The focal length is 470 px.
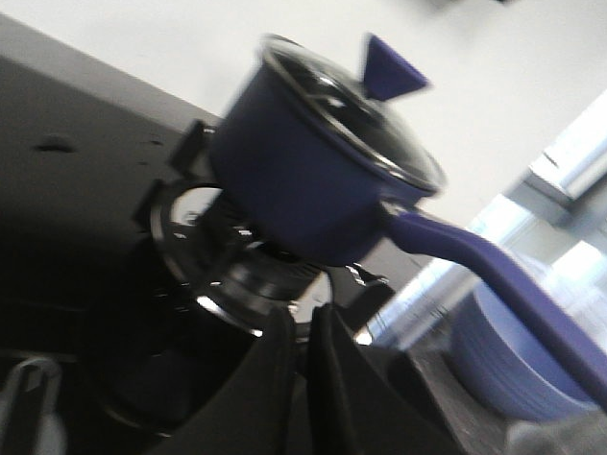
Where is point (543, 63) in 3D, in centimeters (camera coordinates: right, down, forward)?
(36.6, -25.0, 71.9)

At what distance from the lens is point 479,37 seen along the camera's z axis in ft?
2.14

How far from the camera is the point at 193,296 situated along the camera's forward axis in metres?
0.32

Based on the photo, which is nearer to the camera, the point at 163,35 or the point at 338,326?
the point at 338,326

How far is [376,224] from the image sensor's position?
30.3 centimetres

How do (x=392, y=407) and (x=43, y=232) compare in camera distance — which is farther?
(x=43, y=232)

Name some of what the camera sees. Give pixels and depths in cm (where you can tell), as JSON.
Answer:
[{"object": "glass lid", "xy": [357, 111]}, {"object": "pot", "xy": [304, 183], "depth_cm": 28.8}, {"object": "blue knob", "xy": [390, 72], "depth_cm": 31.8}]

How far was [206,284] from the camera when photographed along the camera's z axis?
1.059 ft

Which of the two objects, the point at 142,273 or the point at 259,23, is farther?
the point at 259,23

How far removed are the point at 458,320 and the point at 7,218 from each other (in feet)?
1.29

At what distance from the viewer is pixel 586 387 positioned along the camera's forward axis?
208mm

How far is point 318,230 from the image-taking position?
30.0 cm

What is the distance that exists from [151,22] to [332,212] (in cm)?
34.6

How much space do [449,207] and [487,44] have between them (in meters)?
0.31

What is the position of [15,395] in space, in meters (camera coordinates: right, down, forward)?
(-0.102, 0.059, 0.172)

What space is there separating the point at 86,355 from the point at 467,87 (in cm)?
63.8

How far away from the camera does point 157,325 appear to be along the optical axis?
0.947ft

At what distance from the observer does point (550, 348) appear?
8.63 inches
